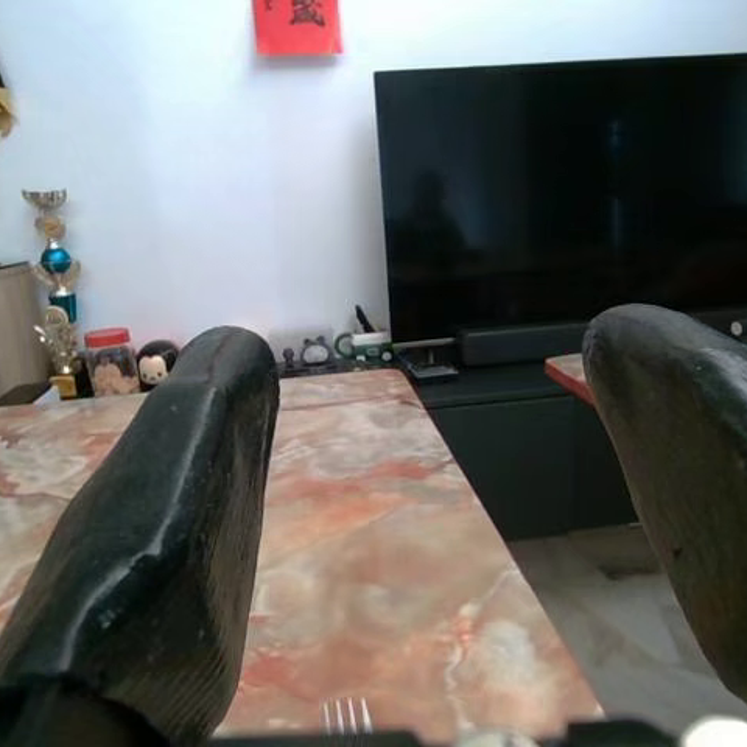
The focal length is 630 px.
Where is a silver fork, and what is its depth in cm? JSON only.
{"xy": [346, 715], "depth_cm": 31.3}
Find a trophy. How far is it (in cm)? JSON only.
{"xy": [59, 271], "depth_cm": 152.0}
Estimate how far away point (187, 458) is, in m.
0.062
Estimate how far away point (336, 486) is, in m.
0.572
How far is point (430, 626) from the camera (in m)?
0.375
